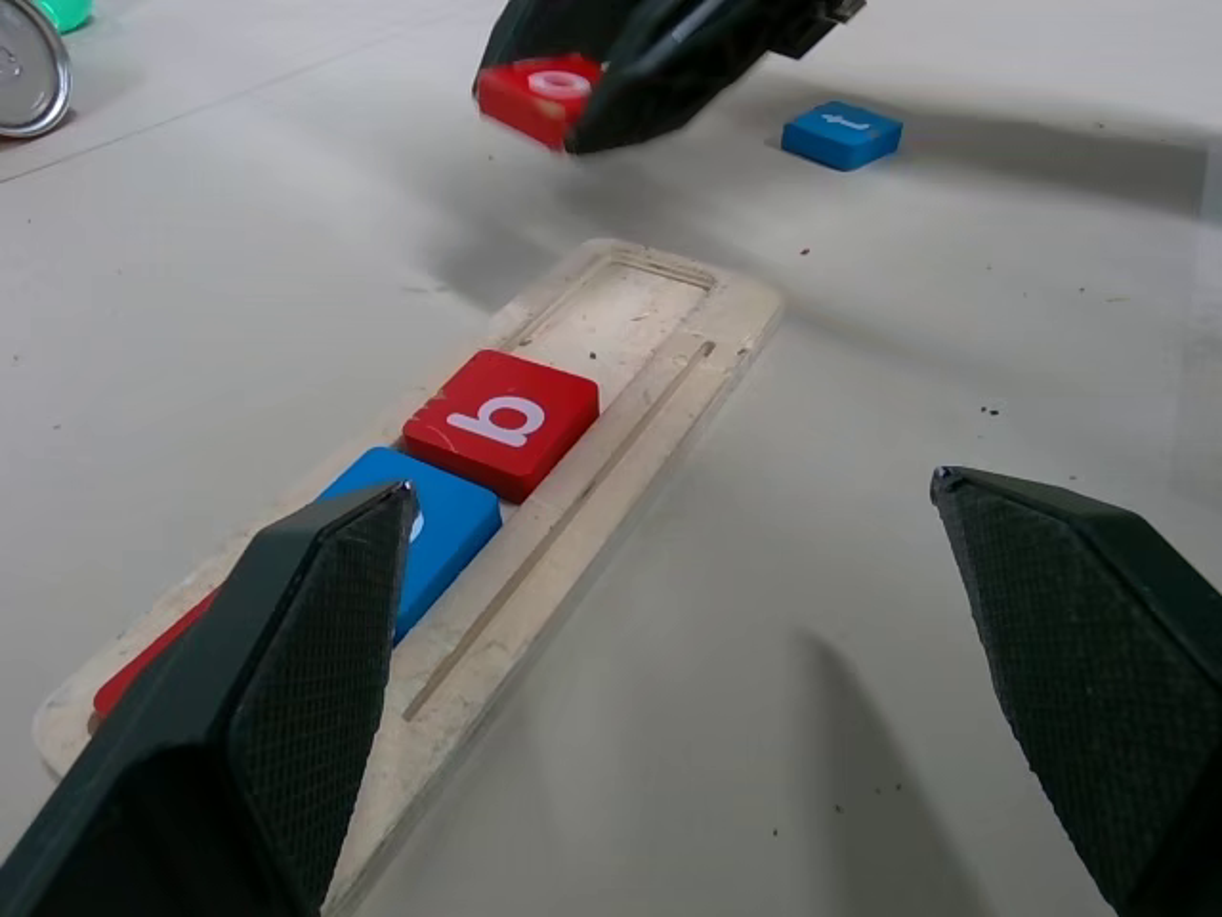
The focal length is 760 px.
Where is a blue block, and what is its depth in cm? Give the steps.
Pixel: (837, 134)
Opposite edges: (795, 120), (891, 152)
Size in the image = sqrt((891 - 795)^2 + (152 - 120)^2) = 101 px
True size ≈ 3.6 cm
Distance from the camera = focal length * true size / size in the image = 760 * 3.6 / 101 = 27.1 cm
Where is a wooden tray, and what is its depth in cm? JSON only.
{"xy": [673, 329], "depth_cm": 19.3}
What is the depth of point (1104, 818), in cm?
6.9
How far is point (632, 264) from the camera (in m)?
0.214
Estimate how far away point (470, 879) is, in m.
0.104
